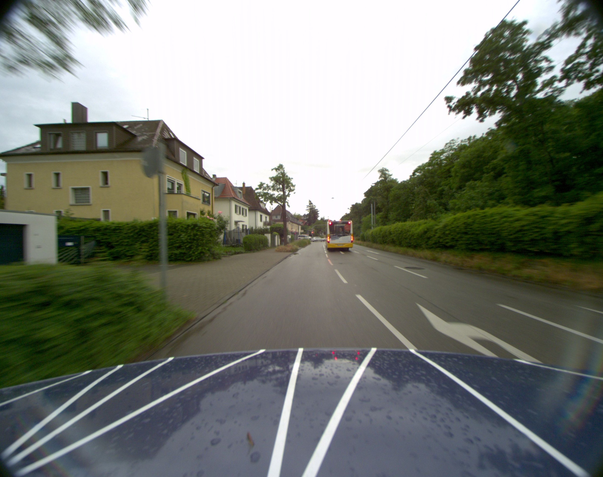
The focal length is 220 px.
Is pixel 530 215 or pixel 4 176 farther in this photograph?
pixel 4 176

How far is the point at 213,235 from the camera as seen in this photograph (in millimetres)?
13308

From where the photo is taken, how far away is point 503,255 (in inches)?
341

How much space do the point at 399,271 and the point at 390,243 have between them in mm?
14430

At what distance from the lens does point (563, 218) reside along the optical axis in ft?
21.0

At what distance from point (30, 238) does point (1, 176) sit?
16.3 meters

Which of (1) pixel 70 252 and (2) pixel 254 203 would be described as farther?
(2) pixel 254 203

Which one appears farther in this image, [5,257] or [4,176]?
[4,176]

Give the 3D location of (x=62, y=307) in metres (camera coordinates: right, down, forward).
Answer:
(-2.75, 0.80, 2.48)

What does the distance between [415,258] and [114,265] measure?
18227 millimetres

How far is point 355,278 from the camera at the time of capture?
8118 millimetres

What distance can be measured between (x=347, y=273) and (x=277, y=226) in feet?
82.7

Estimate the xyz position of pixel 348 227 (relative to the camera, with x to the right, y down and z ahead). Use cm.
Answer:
(459, -106, 2134)

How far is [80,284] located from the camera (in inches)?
121

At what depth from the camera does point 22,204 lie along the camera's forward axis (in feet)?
56.2

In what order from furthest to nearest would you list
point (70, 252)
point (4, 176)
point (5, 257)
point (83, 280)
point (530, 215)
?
1. point (4, 176)
2. point (70, 252)
3. point (5, 257)
4. point (530, 215)
5. point (83, 280)

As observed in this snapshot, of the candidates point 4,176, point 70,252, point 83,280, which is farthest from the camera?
point 4,176

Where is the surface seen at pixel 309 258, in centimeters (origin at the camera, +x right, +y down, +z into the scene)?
(57, 146, 1558)

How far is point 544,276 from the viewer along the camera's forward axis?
6729 millimetres

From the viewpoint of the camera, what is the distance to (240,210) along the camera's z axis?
34611 mm

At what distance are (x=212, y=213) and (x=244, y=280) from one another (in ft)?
65.9

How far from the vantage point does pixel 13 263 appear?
29.7ft

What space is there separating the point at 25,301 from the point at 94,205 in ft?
64.4
